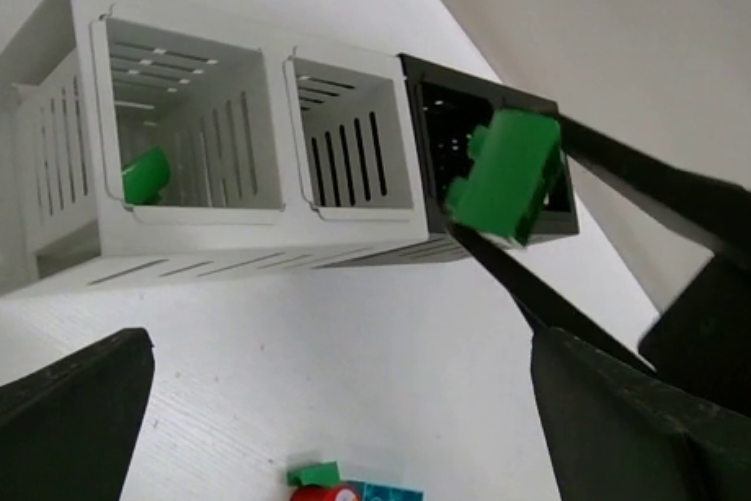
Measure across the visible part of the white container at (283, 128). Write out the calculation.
Actual size ≈ 20.3 cm
Edges: (16, 142), (405, 97)
Apparent size = √((405 − 16)² + (142 − 97)²) = 392 px
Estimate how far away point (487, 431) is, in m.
0.58
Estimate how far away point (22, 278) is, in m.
0.32
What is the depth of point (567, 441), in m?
0.12
